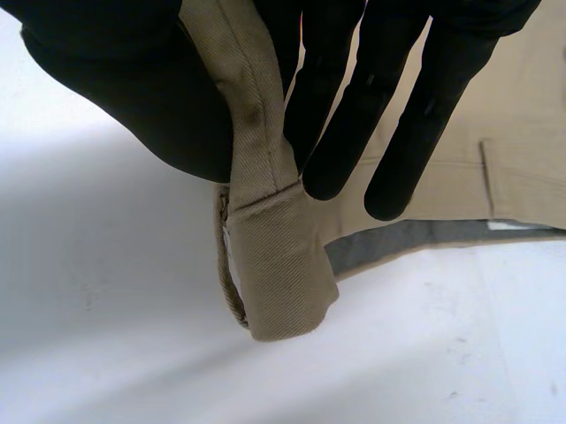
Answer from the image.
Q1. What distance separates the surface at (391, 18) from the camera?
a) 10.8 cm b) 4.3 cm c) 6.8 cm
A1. a) 10.8 cm

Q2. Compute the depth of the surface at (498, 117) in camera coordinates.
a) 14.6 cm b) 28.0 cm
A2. b) 28.0 cm

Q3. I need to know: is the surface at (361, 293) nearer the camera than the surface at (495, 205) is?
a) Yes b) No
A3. a) Yes

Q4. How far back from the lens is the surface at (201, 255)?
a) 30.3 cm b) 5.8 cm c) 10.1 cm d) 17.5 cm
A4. d) 17.5 cm

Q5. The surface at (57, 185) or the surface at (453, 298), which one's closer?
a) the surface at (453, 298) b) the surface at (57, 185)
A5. b) the surface at (57, 185)

